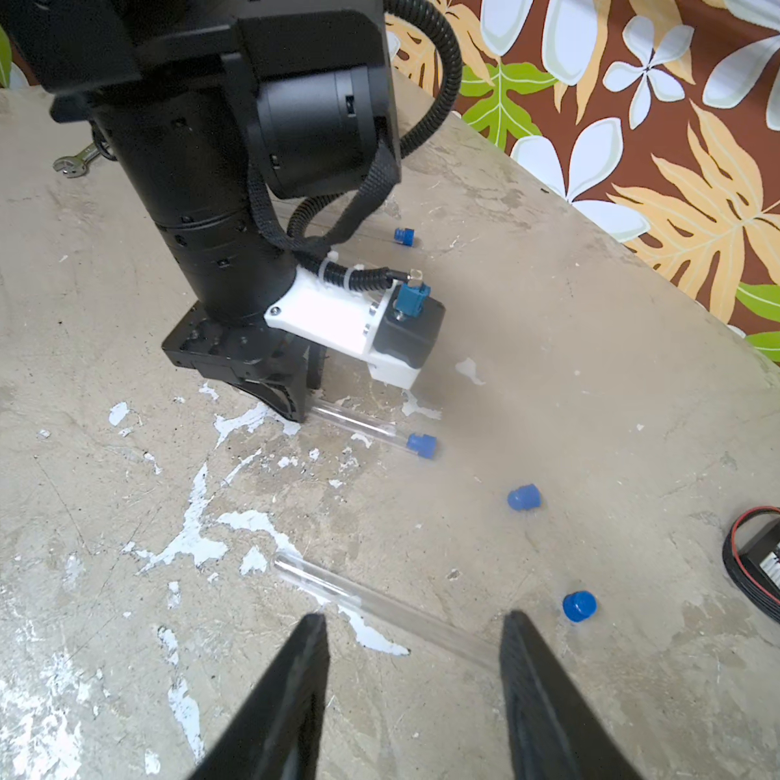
With respect to the gripper tips, the lateral displacement of the unstoppered test tube at 385,608 is 18 millimeters left.
Only counting the approach direction, the unstoppered test tube at 385,608 is forward of the fingertip plane by 122 millimeters.
